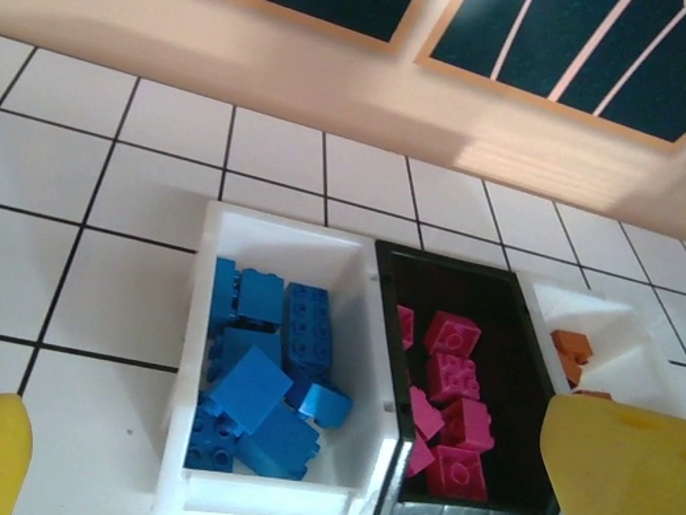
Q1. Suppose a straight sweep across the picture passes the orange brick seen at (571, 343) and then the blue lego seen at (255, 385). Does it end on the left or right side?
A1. left

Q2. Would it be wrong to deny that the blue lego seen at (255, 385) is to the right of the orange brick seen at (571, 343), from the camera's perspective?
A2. no

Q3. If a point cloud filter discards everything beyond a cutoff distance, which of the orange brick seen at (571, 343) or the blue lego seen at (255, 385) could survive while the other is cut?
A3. the blue lego

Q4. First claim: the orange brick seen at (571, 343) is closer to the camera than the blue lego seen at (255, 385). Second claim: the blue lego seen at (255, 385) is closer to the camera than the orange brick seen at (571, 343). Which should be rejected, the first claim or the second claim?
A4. the first claim

